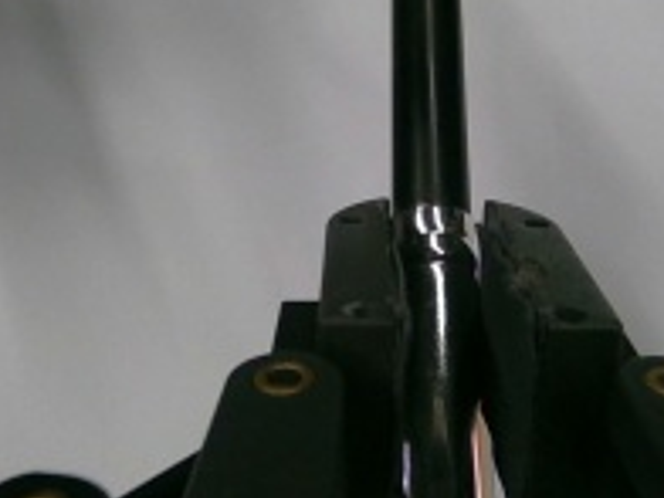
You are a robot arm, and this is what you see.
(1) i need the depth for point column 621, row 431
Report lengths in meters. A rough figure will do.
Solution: About 0.07 meters.
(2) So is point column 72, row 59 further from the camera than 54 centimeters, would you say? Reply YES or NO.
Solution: NO
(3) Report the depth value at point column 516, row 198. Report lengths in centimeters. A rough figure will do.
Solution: 19 centimeters from the camera.
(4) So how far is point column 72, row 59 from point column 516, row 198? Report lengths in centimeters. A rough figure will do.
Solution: I get 14 centimeters.
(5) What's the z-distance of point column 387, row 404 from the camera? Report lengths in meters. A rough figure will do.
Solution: About 0.08 meters from the camera.
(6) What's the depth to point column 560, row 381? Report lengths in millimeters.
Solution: It's 73 millimeters away.
